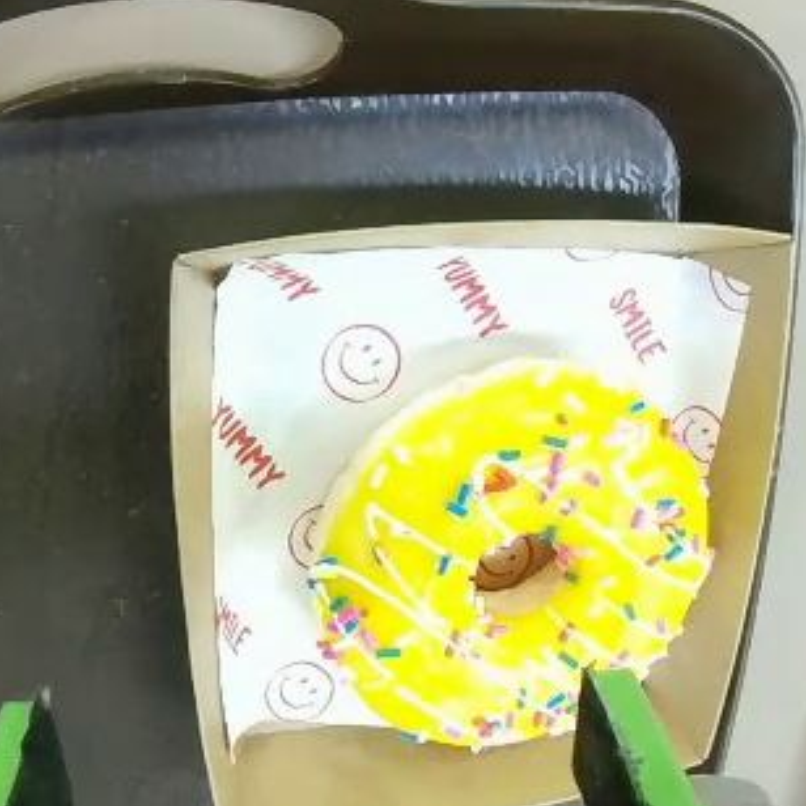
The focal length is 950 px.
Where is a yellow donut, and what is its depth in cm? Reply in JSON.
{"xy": [543, 451], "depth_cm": 19.1}
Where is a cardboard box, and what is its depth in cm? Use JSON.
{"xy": [310, 786], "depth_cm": 22.8}
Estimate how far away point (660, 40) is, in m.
0.190
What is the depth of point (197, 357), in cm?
19.6
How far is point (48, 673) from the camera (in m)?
0.235
